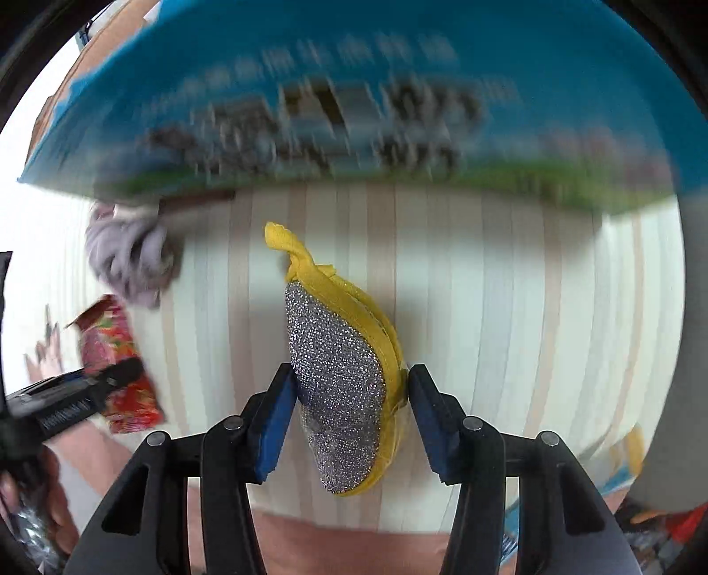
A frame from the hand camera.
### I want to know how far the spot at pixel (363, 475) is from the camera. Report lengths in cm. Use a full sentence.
From the lens, the spot at pixel (363, 475) is about 10.8 cm away.

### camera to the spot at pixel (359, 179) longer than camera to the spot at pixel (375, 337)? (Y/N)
Y.

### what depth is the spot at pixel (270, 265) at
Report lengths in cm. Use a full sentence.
Relative to the camera, the spot at pixel (270, 265) sits at a depth of 14.0 cm.

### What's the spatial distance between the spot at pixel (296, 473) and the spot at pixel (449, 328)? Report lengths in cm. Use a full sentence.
As the crow flies, the spot at pixel (296, 473) to the spot at pixel (449, 328) is 12.8 cm.

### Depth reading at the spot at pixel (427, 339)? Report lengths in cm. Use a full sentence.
In this image, the depth of the spot at pixel (427, 339) is roughly 12.8 cm.

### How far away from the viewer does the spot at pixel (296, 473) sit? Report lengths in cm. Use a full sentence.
From the viewpoint of this photo, the spot at pixel (296, 473) is 14.6 cm away.

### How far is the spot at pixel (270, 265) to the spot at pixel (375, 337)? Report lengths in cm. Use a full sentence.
The direct distance between the spot at pixel (270, 265) and the spot at pixel (375, 337) works out to 7.0 cm.

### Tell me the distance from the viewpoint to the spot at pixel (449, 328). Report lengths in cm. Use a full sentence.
Seen from the camera, the spot at pixel (449, 328) lies at a depth of 12.5 cm.

